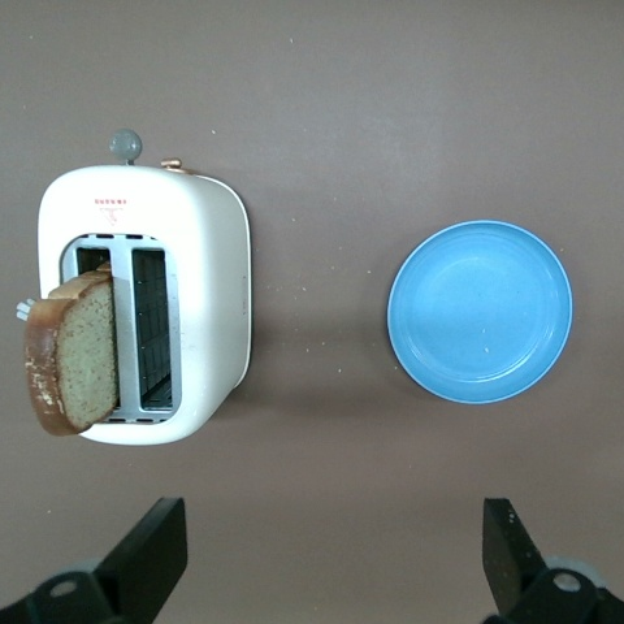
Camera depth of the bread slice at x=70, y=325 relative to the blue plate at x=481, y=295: closer.
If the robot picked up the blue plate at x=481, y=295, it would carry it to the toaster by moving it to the left in the frame.
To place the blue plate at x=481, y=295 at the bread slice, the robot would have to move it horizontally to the left in the image.
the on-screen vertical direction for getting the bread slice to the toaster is up
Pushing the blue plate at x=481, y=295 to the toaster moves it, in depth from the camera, closer
